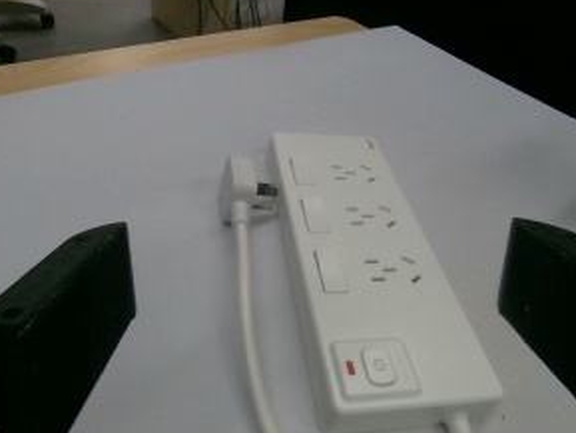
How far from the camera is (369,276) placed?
244 millimetres

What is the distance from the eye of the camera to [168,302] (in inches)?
9.33

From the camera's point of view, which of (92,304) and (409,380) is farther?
(409,380)

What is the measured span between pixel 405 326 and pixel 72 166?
0.24 meters

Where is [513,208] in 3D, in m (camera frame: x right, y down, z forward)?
(0.181, -0.006, 0.354)

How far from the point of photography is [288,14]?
4.977ft

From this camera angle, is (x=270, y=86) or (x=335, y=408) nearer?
(x=335, y=408)

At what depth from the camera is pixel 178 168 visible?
0.32 meters

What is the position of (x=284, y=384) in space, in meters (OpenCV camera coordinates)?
(-0.002, 0.084, 0.216)

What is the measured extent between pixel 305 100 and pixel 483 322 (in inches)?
10.13

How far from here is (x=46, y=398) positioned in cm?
6.6

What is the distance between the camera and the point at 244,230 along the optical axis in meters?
0.26

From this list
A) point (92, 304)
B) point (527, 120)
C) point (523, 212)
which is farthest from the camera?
point (527, 120)

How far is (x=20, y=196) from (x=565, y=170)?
45.5 centimetres

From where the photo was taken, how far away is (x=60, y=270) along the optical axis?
2.95 inches

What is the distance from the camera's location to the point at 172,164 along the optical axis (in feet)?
1.05

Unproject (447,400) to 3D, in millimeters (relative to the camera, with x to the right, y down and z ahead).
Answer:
(72, 83, 199)

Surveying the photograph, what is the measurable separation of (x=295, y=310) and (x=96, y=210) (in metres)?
0.14

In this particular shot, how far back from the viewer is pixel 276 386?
0.21 m

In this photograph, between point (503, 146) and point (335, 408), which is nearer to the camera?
point (335, 408)

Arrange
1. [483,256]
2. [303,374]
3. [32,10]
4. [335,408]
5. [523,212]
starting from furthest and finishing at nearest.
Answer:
1. [32,10]
2. [523,212]
3. [483,256]
4. [303,374]
5. [335,408]

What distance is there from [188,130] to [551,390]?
0.30 meters

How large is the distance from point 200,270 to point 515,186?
282 mm
